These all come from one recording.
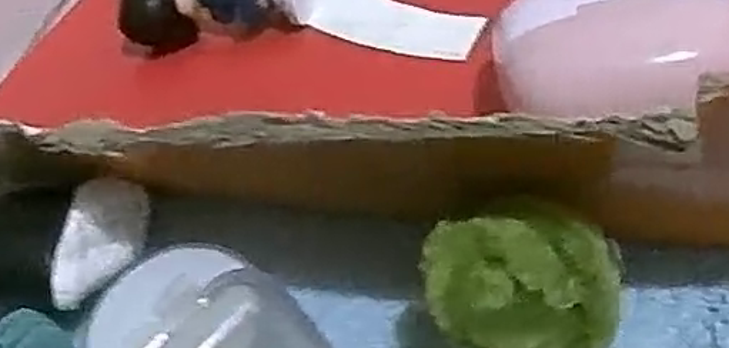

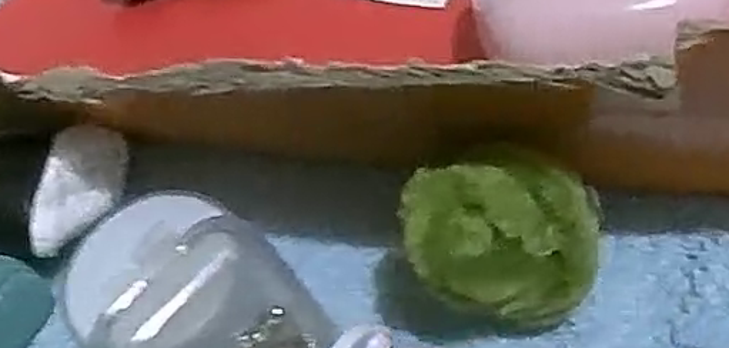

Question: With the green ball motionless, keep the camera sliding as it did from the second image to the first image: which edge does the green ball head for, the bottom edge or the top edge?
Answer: the bottom edge

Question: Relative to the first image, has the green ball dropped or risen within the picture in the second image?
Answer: risen

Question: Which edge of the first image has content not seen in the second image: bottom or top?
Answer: top

